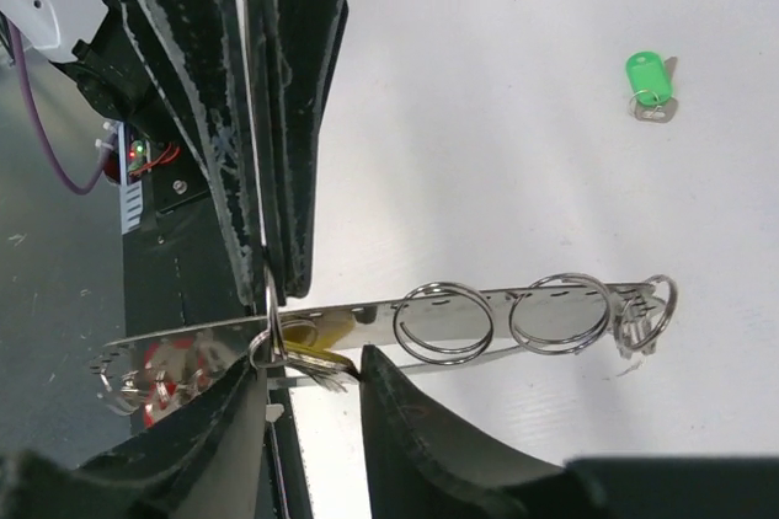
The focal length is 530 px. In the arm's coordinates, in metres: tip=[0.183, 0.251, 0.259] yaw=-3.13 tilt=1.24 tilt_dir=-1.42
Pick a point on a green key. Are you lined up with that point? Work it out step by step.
Green key: at (647, 73)
Where the gripper would land if lowered vertically: (455, 431)
Error right in the image ≈ 0.161 m
Error up in the image ≈ 0.242 m
Image right, in the arm's axes = (cos(yaw), sin(yaw)) = (cos(-3.13), sin(-3.13)) = (-1.000, -0.012)
Image up, in the arm's axes = (-sin(yaw), cos(yaw)) = (0.012, -1.000)
Move = error right * image right + error up * image up = 0.161 * (-1.000, -0.012) + 0.242 * (0.012, -1.000) = (-0.158, -0.244) m
New position = tip + move = (0.183, 0.251) + (-0.158, -0.244) = (0.025, 0.007) m
Length of the move = sqrt((-0.158)^2 + (-0.244)^2) = 0.291 m
Lined up (within 0.02 m)? 0.291 >= 0.02, so no
